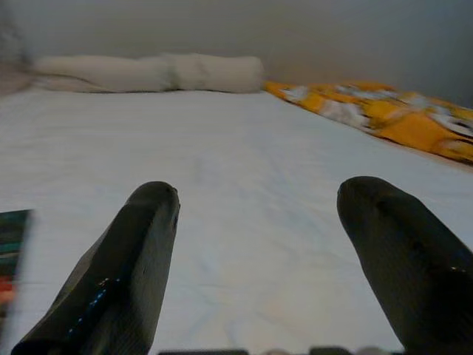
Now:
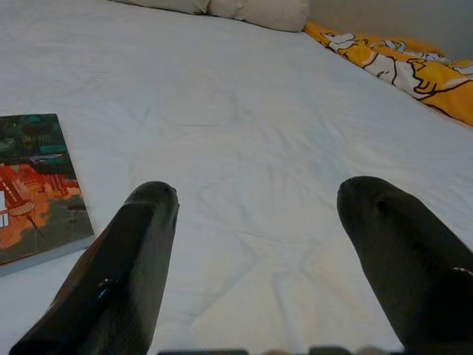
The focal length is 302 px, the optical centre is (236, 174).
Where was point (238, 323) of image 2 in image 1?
out of view
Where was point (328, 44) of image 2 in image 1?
[285, 98]
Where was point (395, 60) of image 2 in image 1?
[344, 103]
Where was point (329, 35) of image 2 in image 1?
[286, 90]
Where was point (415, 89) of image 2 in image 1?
[366, 125]
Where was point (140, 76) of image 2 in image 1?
[109, 155]
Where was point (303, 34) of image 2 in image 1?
[262, 93]
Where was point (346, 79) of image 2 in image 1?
[302, 126]
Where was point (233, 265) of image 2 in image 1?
[189, 316]
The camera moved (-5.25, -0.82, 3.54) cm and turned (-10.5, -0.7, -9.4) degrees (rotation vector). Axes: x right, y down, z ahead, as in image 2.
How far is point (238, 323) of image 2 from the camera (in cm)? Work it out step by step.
Same point in image 1: out of view, so can't triangulate
Depth: about 21.8 cm
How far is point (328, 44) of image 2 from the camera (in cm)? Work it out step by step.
Same point in image 1: (285, 98)
Lens distortion: small
Without the rotation = (285, 98) rotated by (10.5, 0.7, 9.4) degrees = (309, 46)
Shift in x = 309 - 328 = -19 px
Pixels from centre = 309 - 236 = 73 px
Depth = (focal length * move right - pixels from centre * move ahead) / shift = (302 * (-5.25) - 73 * 3.54) / (-19) = (-1585.5 - 258.42) / (-19) = -1843.92 / (-19) = 97.0 cm
